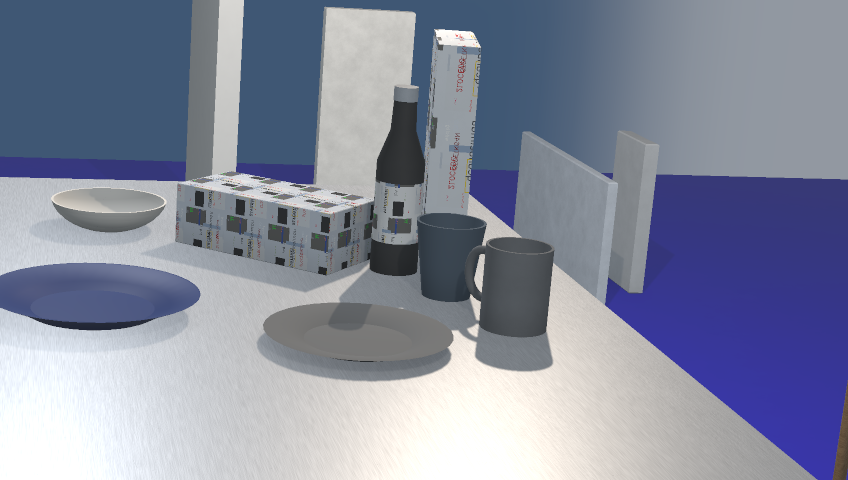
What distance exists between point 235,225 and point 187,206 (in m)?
0.08

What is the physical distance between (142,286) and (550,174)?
3.40 metres

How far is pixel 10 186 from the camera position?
2.14 metres

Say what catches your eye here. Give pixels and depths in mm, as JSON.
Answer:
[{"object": "bottle", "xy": [398, 191], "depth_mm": 1804}]

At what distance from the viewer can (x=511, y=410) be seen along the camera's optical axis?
1397 mm

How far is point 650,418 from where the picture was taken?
4.607ft

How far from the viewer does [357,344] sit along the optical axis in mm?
1542

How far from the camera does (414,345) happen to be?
1549mm

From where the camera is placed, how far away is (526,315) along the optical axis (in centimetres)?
161.8

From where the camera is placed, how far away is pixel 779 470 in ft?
4.27

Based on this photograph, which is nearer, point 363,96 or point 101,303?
point 101,303

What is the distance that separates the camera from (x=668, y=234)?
18.559 ft

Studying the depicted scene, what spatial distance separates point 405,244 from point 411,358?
36.3cm

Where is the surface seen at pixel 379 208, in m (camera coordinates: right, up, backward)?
(-0.055, 0.039, -1.819)

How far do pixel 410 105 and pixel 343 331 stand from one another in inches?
13.56

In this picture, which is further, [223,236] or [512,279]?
[223,236]

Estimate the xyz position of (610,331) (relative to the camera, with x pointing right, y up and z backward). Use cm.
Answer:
(21.0, -10.3, -167.0)

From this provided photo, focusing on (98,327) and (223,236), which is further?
(223,236)
